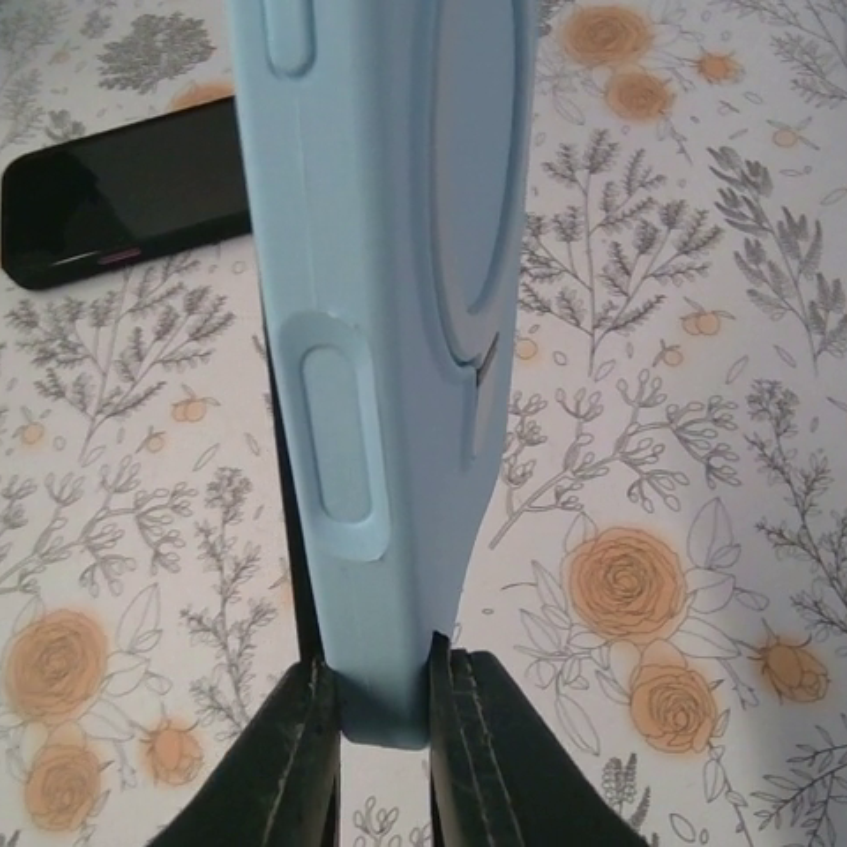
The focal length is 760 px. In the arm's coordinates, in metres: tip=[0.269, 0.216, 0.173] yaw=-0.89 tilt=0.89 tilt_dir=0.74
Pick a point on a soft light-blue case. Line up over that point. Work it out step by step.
Soft light-blue case: at (382, 83)
Where the gripper would land: (398, 699)
Offset right in the image ≈ 0.004 m
Offset up in the image ≈ 0.035 m
Image right, in the arm's axes = (cos(yaw), sin(yaw)) = (cos(-0.89), sin(-0.89)) = (0.629, -0.777)
Image up, in the arm's axes = (-sin(yaw), cos(yaw)) = (0.777, 0.629)
Move = offset right × image right + offset up × image up = 0.004 × (0.629, -0.777) + 0.035 × (0.777, 0.629) = (0.030, 0.019) m
Goal = tip + move = (0.269, 0.216) + (0.030, 0.019) = (0.299, 0.235) m
Distance to move = √(0.030² + 0.019²) = 0.036 m
Lined up before moving (within 0.02 m)? 0.036 ≥ 0.02, so no
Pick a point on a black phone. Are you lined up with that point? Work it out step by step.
Black phone: at (127, 194)
Where the gripper would land: (398, 699)
Offset right in the image ≈ -0.137 m
Offset up in the image ≈ 0.233 m
Image right, in the arm's axes = (cos(yaw), sin(yaw)) = (cos(-0.89), sin(-0.89)) = (0.629, -0.777)
Image up, in the arm's axes = (-sin(yaw), cos(yaw)) = (0.777, 0.629)
Move = offset right × image right + offset up × image up = -0.137 × (0.629, -0.777) + 0.233 × (0.777, 0.629) = (0.095, 0.253) m
Goal = tip + move = (0.269, 0.216) + (0.095, 0.253) = (0.364, 0.469) m
Distance to move = √(0.095² + 0.253²) = 0.270 m
Lined up (within 0.02 m)? 0.270 ≥ 0.02, so no
